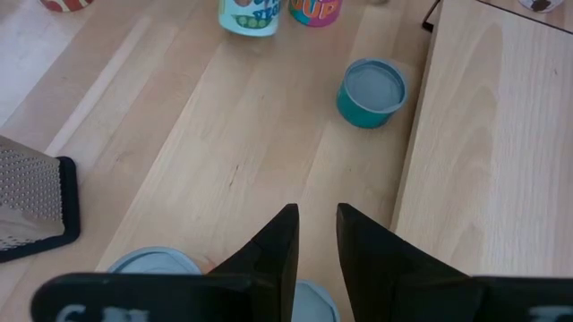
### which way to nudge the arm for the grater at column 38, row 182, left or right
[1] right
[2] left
2

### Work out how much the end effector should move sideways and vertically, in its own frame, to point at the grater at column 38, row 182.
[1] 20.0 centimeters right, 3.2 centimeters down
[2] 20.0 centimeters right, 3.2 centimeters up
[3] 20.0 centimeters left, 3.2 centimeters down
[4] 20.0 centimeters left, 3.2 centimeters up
3

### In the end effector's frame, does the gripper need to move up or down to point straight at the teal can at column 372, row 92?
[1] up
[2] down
1

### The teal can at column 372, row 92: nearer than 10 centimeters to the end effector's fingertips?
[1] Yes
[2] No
2

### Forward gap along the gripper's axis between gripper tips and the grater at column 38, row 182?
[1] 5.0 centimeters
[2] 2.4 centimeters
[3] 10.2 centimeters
3

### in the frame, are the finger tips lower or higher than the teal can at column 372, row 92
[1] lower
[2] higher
1

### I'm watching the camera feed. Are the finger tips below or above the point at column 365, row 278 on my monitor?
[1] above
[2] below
1

